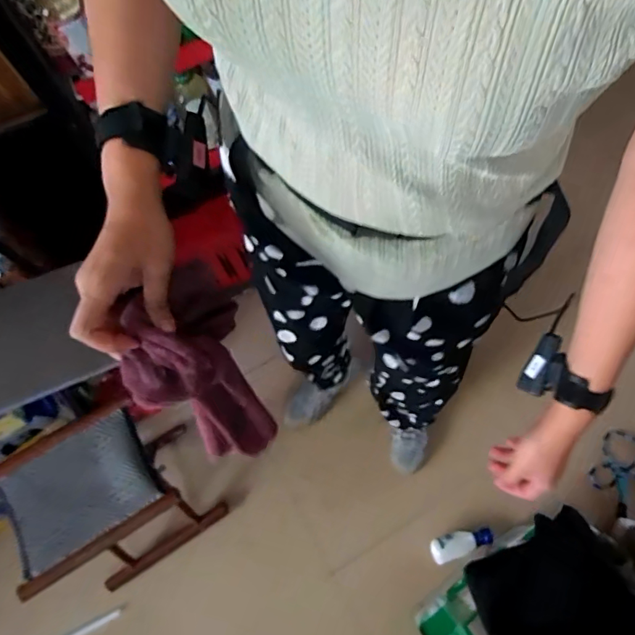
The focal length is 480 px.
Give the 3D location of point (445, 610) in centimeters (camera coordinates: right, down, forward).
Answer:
(27.1, 60.8, 94.8)

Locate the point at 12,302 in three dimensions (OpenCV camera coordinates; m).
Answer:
(-0.585, -0.024, 1.052)

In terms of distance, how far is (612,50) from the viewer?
19.7cm

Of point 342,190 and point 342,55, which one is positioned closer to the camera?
point 342,55

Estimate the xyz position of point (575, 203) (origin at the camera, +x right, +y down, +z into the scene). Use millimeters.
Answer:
(269, -117, 472)

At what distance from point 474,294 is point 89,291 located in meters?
0.391

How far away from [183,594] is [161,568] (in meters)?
0.082

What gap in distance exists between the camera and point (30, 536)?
3.164 ft

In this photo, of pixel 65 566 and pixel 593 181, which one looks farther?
pixel 65 566

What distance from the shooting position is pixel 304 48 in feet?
0.820

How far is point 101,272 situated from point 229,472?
99.6 cm

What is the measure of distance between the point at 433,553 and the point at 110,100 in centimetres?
113.3

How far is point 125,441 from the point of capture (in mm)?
1045

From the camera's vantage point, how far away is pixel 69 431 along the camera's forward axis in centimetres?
106.9

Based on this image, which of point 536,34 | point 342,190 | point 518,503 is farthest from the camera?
point 518,503

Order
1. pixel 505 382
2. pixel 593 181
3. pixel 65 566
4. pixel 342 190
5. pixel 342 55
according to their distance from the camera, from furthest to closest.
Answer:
pixel 505 382 → pixel 65 566 → pixel 593 181 → pixel 342 190 → pixel 342 55

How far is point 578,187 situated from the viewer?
0.450 m

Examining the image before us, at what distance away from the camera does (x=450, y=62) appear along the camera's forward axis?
21.1 cm

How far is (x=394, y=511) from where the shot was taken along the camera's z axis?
126.9cm

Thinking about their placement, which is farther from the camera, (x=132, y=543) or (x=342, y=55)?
(x=132, y=543)

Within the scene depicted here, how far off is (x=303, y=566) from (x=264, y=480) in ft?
0.798

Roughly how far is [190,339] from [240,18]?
0.269 m

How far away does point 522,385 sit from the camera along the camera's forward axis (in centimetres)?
51.1
